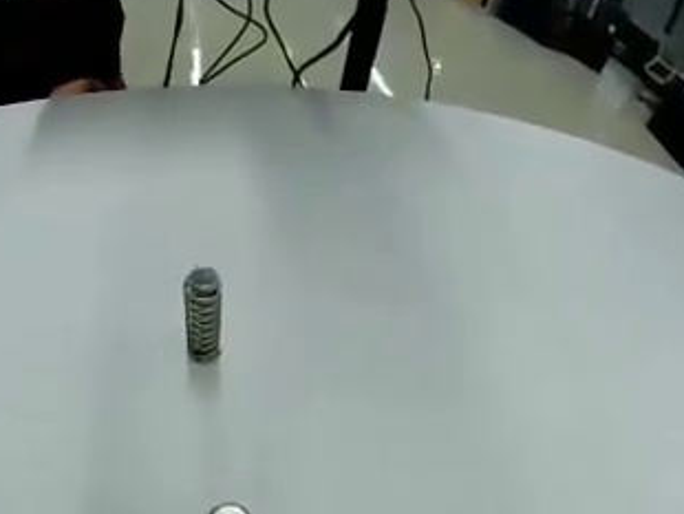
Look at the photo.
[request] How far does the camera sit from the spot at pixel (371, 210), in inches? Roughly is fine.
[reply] Approx. 13 inches
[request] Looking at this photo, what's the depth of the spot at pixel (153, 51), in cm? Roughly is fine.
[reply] Approx. 205 centimetres
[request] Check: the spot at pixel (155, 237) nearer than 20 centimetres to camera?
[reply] No
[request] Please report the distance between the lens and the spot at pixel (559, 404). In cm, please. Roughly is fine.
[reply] Approx. 26 centimetres
